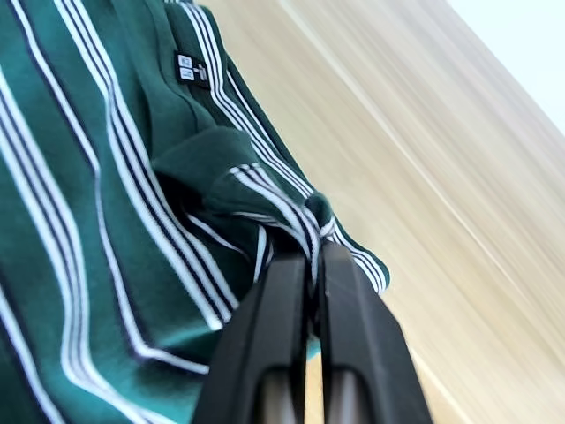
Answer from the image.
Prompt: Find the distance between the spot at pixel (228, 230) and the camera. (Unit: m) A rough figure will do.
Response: Maybe 0.11 m.

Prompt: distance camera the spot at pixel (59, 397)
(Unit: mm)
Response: Roughly 90 mm.

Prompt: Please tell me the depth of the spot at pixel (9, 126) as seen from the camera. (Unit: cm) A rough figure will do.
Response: The camera is 11 cm from the spot at pixel (9, 126).

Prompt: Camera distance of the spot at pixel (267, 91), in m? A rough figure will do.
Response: The spot at pixel (267, 91) sits about 0.20 m away.

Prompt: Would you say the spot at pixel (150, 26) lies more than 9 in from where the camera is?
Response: no

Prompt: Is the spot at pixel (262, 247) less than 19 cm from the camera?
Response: yes

